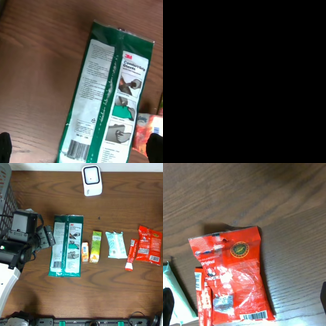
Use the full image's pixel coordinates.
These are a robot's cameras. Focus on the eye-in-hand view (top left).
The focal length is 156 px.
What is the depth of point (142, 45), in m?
0.33
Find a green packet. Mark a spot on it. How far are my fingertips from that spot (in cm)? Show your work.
Where the fingertips would meet: at (76, 141), depth ≈ 9.5 cm
Green packet: at (108, 95), depth ≈ 29.6 cm
Ahead = object depth − fingertip depth = 29.6 − 9.5 = 20.1 cm
Right of the fingertips ≈ 5.8 cm
Down from the fingertips ≈ -1.5 cm
Total distance = √(ahead² + right² + down²) = √(20.1² + 5.8² + (-1.5)²) = 21.0 cm
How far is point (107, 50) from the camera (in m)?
0.31
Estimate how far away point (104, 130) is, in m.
0.29
